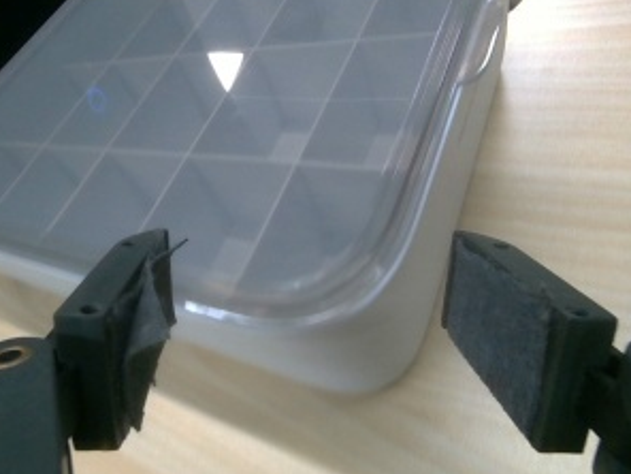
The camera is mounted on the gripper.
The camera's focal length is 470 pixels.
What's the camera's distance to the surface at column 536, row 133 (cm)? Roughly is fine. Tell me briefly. The distance from the camera to the surface at column 536, row 133 is 24 centimeters.
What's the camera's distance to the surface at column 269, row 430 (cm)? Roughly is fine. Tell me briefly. The distance from the camera to the surface at column 269, row 430 is 20 centimeters.
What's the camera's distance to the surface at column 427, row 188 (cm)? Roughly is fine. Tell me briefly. The distance from the camera to the surface at column 427, row 188 is 14 centimeters.
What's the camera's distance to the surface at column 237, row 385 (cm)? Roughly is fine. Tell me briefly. The distance from the camera to the surface at column 237, row 385 is 21 centimeters.
